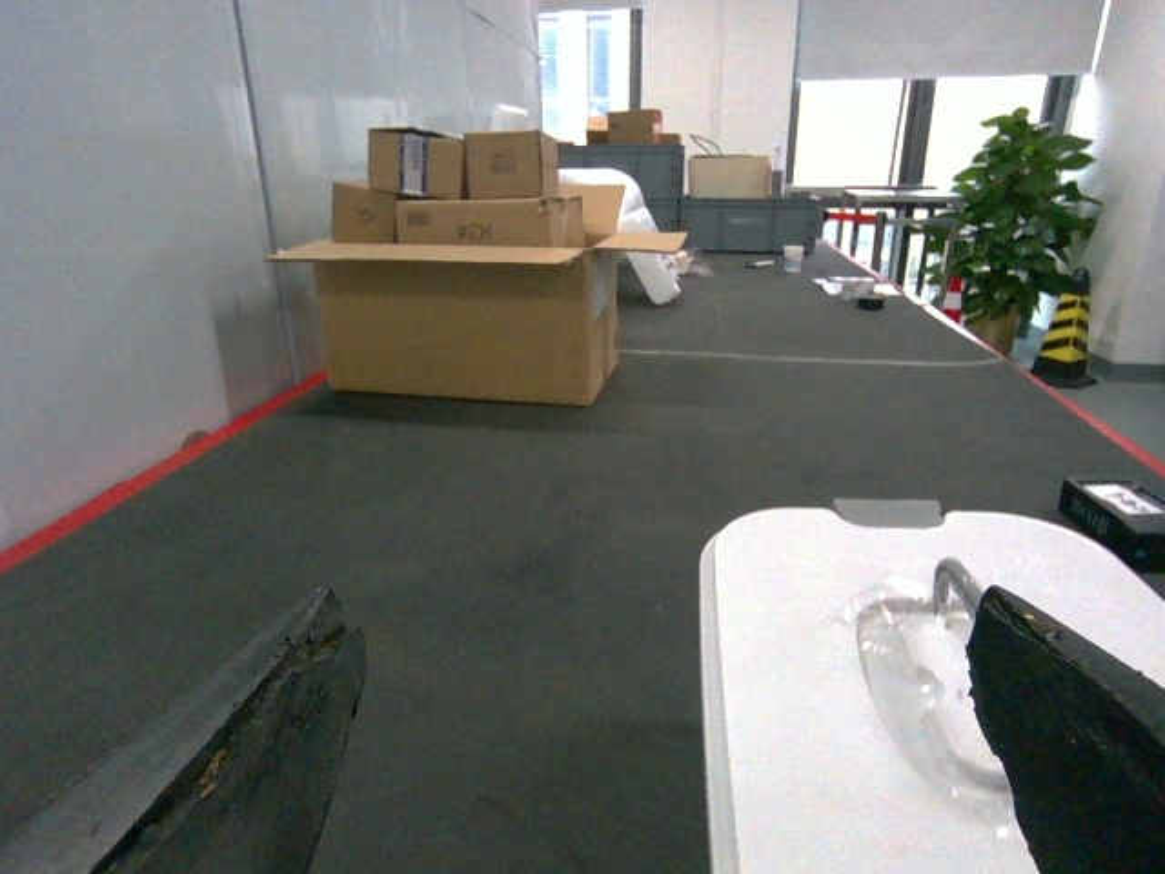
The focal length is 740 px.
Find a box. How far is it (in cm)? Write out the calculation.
Location: (414, 162)
Opposite edges: (368, 162), (463, 162)
Size in pixels = 463 - 368 = 95 px
True size ≈ 14.8 cm
Depth = focal length × true size / size in pixels = 740 × 14.8 / 95 = 115.3 cm
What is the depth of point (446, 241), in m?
1.158
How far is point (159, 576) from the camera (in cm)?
72.2
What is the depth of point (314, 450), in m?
1.015
